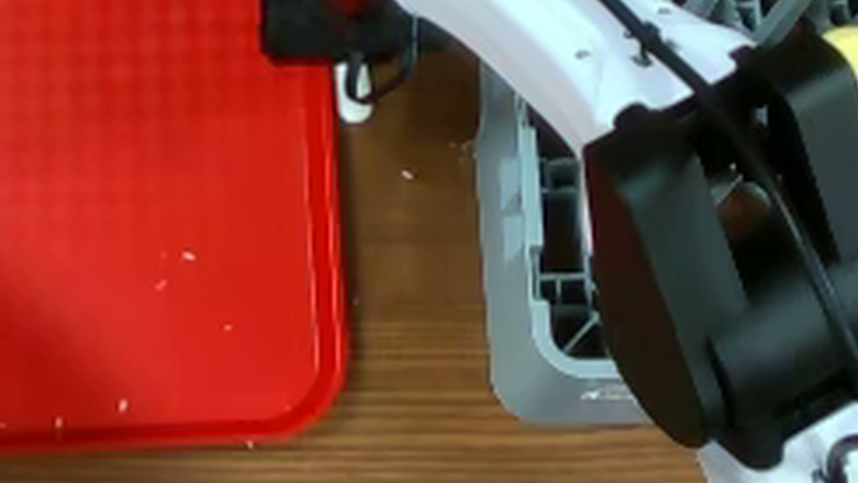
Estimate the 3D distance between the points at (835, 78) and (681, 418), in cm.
12.9
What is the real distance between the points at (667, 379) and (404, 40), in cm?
33.8
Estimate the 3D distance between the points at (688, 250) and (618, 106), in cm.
5.4
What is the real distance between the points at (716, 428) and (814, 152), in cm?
9.9
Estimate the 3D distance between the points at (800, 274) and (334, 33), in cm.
34.9
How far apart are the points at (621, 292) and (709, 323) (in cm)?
3.6
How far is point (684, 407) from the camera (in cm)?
55.4
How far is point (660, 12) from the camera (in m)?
0.569
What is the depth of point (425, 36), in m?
0.854
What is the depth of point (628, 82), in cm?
54.6
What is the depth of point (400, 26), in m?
0.855
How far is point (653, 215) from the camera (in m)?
0.516
